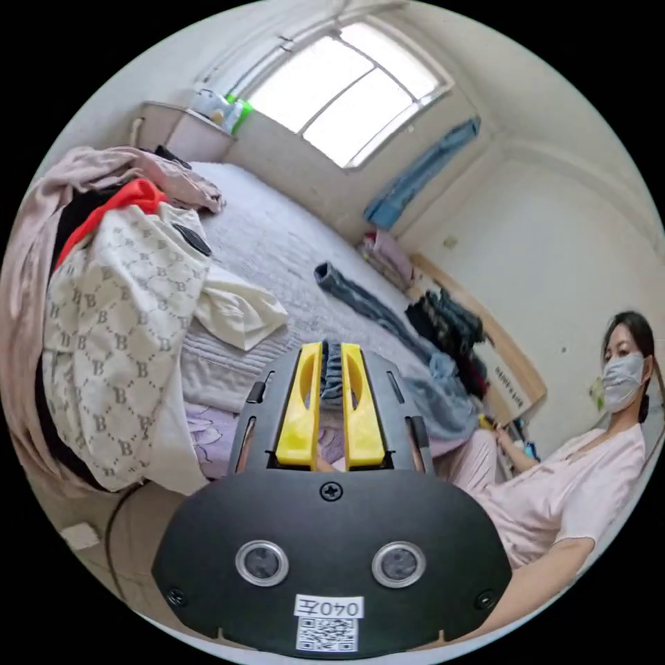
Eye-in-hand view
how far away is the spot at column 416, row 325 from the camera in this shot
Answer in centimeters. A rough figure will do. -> 146 centimeters
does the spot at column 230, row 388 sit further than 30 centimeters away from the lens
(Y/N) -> N
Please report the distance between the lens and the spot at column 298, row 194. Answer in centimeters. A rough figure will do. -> 202 centimeters
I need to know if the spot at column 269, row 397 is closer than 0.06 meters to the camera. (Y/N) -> N
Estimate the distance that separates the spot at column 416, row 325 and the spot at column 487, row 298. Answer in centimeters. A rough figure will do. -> 118 centimeters
